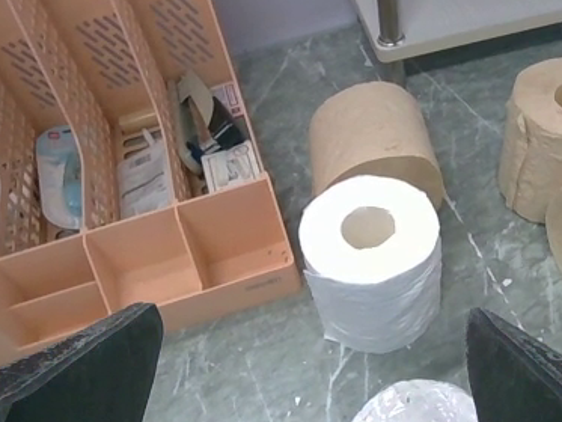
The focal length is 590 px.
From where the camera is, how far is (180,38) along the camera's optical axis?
68.6cm

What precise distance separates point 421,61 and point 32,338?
1.728 ft

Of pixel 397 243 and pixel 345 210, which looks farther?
pixel 345 210

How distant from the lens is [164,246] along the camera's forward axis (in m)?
0.543

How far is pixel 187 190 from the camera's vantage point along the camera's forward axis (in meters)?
0.615

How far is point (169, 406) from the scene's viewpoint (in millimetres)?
488

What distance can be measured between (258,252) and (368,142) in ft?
0.511

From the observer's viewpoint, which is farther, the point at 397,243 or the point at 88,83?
the point at 88,83

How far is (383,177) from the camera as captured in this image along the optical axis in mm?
494

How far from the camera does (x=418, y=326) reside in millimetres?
463

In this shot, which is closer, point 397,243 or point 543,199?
point 397,243

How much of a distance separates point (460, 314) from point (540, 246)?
0.334 feet

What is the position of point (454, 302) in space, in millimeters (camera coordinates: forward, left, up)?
(494, -149, -79)

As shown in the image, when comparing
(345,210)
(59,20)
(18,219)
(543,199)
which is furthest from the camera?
(59,20)

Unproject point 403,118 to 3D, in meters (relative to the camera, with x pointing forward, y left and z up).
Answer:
(0.517, -0.108, 0.081)

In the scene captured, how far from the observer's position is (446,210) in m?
0.562

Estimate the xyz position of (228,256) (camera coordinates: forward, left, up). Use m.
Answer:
(0.572, 0.050, -0.045)

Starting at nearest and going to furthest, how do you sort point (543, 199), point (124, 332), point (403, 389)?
point (124, 332)
point (403, 389)
point (543, 199)

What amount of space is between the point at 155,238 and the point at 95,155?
0.146 meters

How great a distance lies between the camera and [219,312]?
1.744ft

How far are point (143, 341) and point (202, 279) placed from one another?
1.242 feet

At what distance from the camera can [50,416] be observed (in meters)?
0.100

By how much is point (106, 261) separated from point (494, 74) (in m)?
0.475
